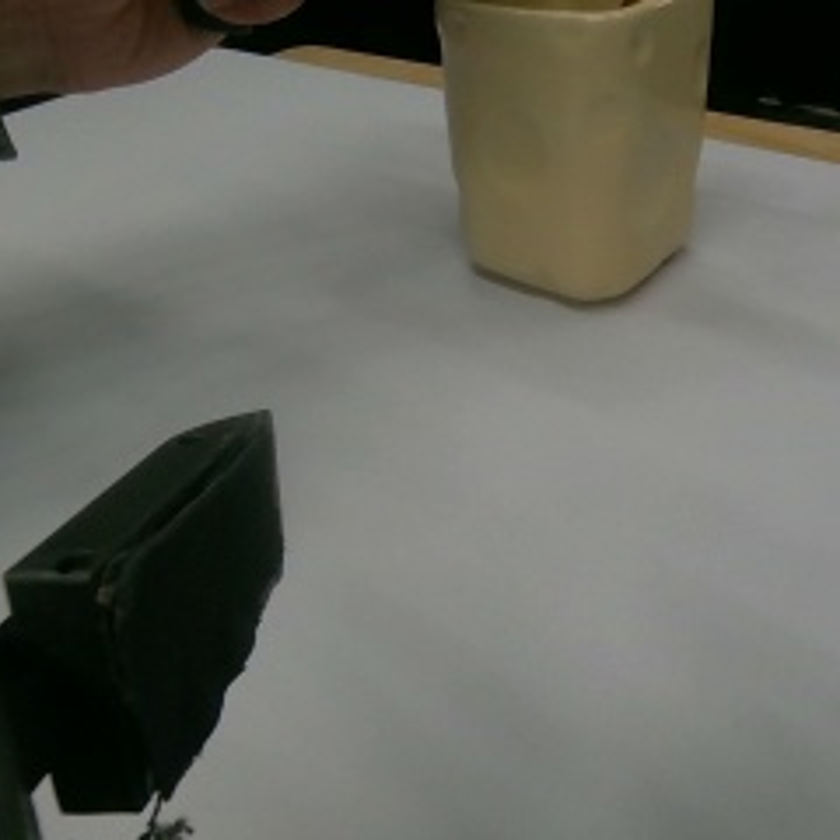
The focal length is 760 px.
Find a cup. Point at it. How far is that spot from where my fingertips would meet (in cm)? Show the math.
Where the fingertips would meet: pixel (576, 478), depth ≈ 11.2 cm
Cup: pixel (575, 75), depth ≈ 24.7 cm
Ahead = object depth - fingertip depth = 24.7 - 11.2 = 13.5 cm
Right of the fingertips ≈ 1.1 cm
Down from the fingertips ≈ -12.2 cm
Straight-line distance = √(ahead² + right² + down²) = √(13.5² + 1.1² + (-12.2)²) = 18.2 cm
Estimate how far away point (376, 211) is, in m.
0.390
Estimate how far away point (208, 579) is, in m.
0.076
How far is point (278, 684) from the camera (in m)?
0.192
